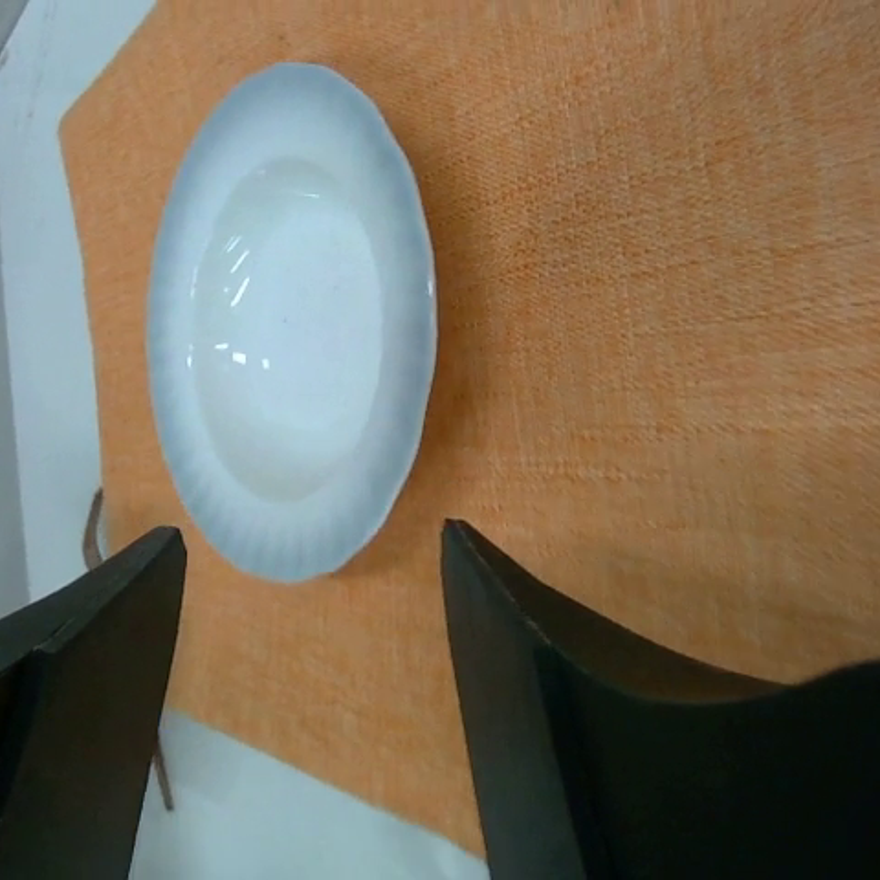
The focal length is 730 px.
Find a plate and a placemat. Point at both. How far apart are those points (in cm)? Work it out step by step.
Plate: pixel (290, 310), depth ≈ 29.2 cm
Placemat: pixel (670, 187), depth ≈ 17.6 cm
Offset across the image ≈ 10.1 cm
Depth offset = 29.2 − 17.6 = 11.6 cm
Total distance = √(offset across the image² + depth offset²) = √(10.1² + 11.6²) = 15.4 cm
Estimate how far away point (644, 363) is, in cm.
18.5
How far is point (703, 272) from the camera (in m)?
0.172
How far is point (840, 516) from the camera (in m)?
0.151
